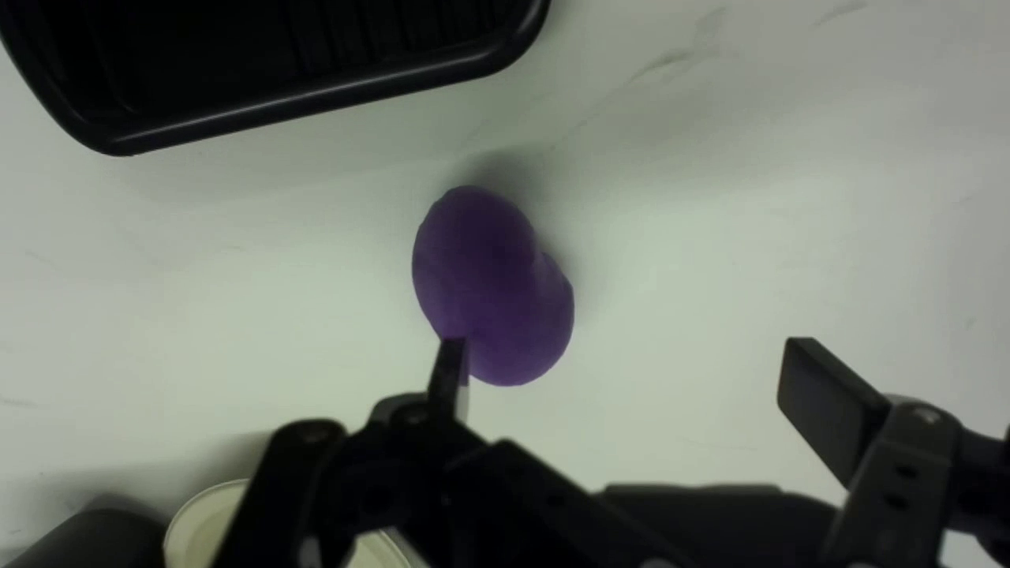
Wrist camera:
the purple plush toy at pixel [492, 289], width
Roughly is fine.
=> 5 centimeters
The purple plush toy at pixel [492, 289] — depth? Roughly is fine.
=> 22 centimeters
